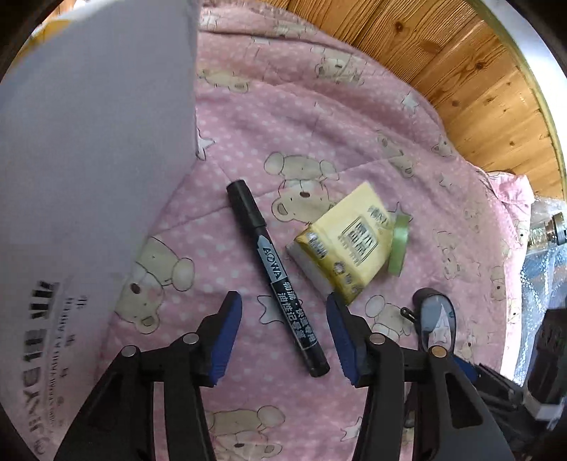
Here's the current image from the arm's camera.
Compared with the spot at pixel column 428, row 227, is the spot at pixel column 324, row 283 farther from the camera? No
Distance between the spot at pixel column 251, row 115 and the spot at pixel column 324, row 283 please
Tell me briefly. Roughly 13.7 centimetres in a straight line.
I want to know how far the spot at pixel column 248, row 384 is from the camera. Answer in a sentence. It's roughly 11.3 centimetres from the lens.
Can you measure the spot at pixel column 203, row 373 to the spot at pixel column 177, row 175? Tell me briefly. About 10.4 centimetres, straight-line.
10 centimetres: is the spot at pixel column 203, row 373 farther than that from the camera? No
What's the camera's distance to the spot at pixel column 177, row 175? Tell me briefly. 11.3 centimetres, roughly.
